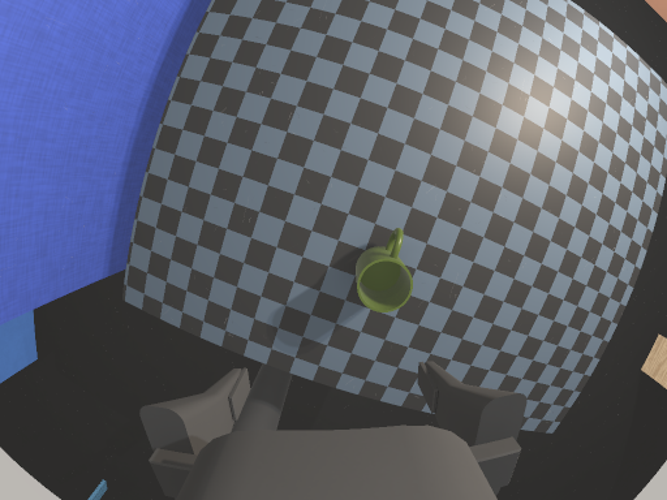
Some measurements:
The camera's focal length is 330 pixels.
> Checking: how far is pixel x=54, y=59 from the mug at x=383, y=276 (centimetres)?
57
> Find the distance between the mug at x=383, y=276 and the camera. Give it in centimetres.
48
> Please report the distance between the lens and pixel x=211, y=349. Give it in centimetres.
156
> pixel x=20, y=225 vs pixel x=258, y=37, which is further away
pixel x=258, y=37
